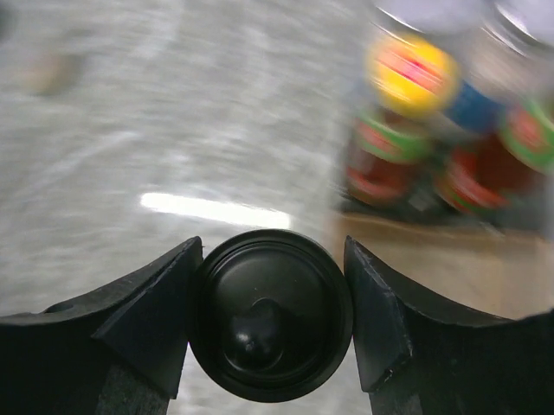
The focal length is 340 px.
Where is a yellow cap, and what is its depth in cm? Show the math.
Pixel: (414, 75)
Edges: (390, 109), (430, 43)
Size in pixels = sqrt((430 - 390)**2 + (109 - 43)**2) = 77 px
True size ~ 3.3 cm
Depth = focal length * true size / size in pixels = 340 * 3.3 / 77 = 14.6 cm
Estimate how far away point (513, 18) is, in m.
0.19
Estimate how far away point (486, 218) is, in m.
0.31
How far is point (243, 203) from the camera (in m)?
0.35
